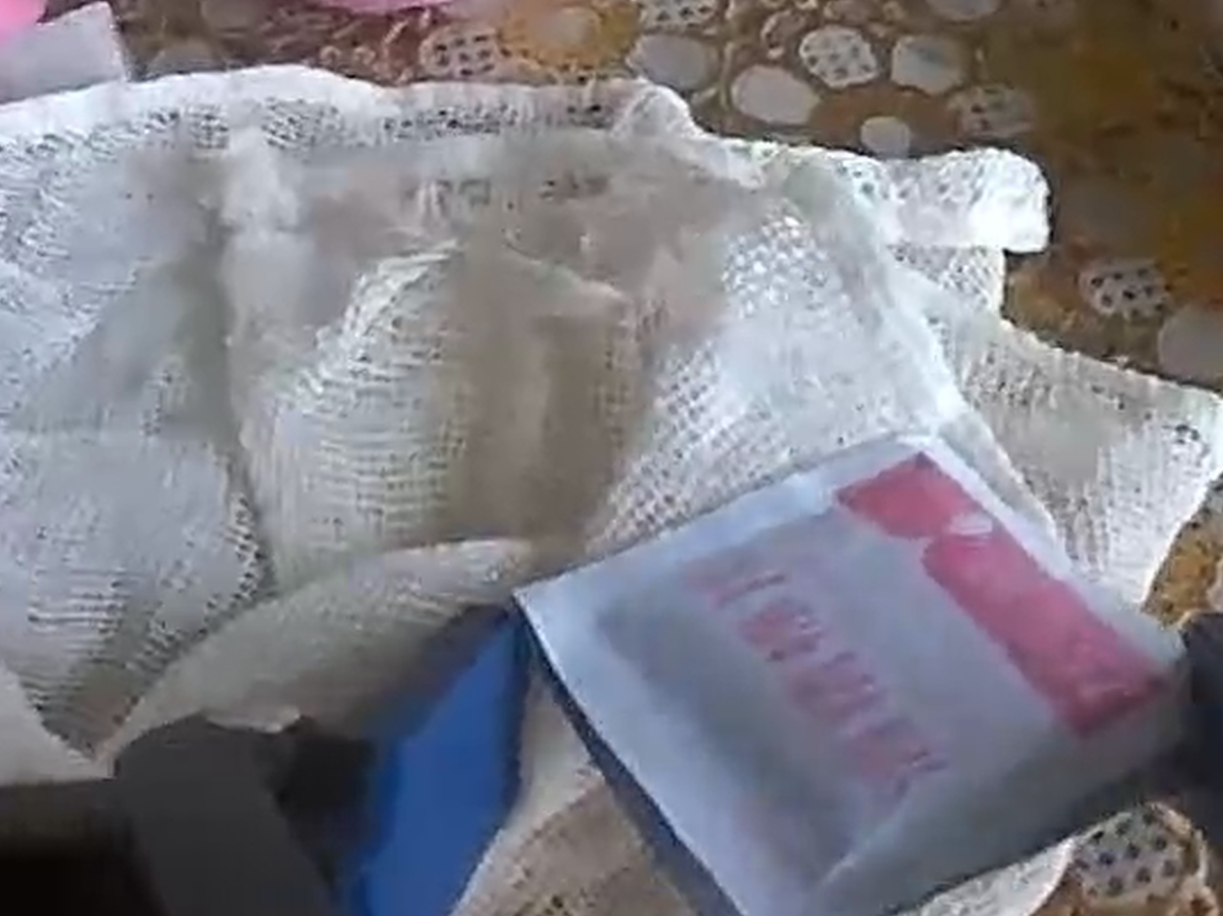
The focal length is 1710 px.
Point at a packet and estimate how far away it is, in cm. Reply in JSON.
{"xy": [853, 688], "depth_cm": 12.8}
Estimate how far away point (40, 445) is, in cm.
16.9
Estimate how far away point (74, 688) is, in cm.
15.0
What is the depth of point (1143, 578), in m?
0.17
